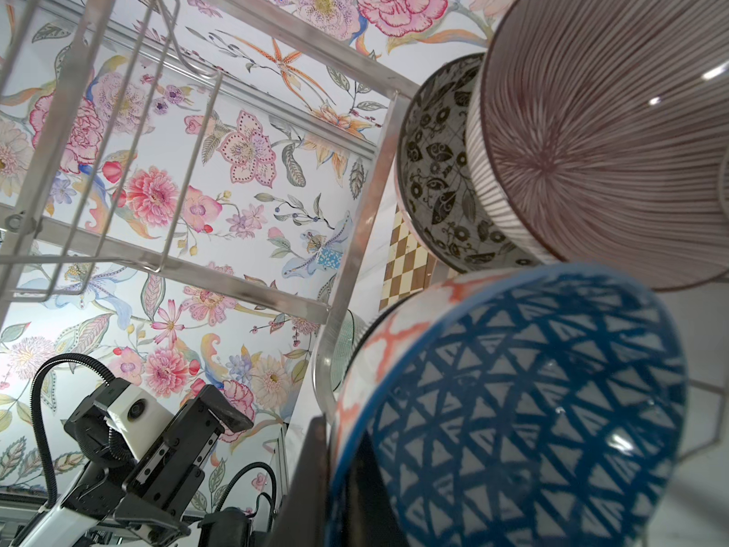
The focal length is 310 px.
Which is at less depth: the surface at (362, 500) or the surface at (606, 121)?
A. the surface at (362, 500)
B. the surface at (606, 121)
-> A
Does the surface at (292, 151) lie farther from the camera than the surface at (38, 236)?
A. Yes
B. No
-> A
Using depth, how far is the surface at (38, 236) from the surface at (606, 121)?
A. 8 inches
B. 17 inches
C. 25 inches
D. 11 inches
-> D
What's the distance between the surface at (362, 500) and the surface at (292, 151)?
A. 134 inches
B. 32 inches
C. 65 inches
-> B
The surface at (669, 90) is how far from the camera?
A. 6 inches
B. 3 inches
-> A
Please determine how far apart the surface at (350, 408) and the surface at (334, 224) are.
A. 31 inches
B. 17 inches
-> A
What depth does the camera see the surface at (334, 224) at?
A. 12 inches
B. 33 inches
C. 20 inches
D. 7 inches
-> B
